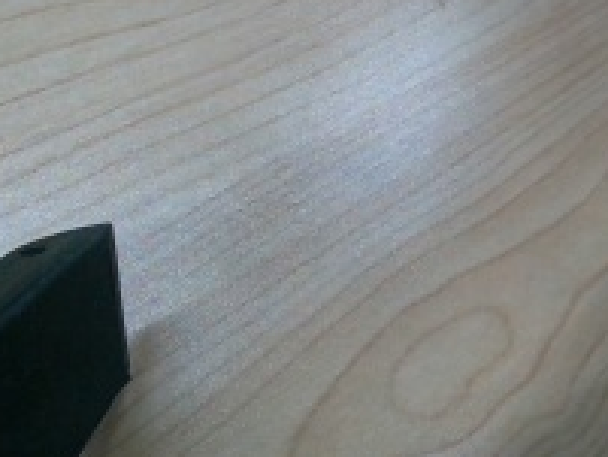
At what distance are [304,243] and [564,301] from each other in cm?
4.7

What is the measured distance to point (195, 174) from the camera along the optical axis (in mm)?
118

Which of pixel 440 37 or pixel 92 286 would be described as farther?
pixel 440 37

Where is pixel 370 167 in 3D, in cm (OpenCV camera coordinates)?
(1.3, -1.1, 12.1)

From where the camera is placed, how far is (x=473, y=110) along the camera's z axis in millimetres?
128

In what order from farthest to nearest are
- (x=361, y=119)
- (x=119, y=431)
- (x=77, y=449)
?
(x=361, y=119) → (x=119, y=431) → (x=77, y=449)

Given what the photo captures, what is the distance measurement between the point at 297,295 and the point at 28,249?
1.70 inches

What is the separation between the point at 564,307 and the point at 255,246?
0.180 feet

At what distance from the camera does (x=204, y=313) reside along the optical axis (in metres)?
0.11

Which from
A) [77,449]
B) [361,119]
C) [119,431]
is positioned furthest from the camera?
[361,119]

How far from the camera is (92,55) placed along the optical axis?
12.7 centimetres

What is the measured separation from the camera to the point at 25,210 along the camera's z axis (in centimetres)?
11.3

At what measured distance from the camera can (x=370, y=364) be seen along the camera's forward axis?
0.345 feet

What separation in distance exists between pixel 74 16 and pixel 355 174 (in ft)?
0.20

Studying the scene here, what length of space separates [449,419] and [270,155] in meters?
0.06

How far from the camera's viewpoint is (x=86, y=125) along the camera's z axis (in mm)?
121

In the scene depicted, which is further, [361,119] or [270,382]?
[361,119]

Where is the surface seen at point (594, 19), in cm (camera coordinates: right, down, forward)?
(6.5, -4.7, 14.1)

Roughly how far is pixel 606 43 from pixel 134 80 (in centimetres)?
9.9

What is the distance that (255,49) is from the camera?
0.13 metres

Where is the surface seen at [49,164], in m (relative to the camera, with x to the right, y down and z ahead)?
(-0.043, -0.011, 0.117)

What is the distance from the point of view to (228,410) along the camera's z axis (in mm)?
101

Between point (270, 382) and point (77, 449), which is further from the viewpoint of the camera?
point (270, 382)
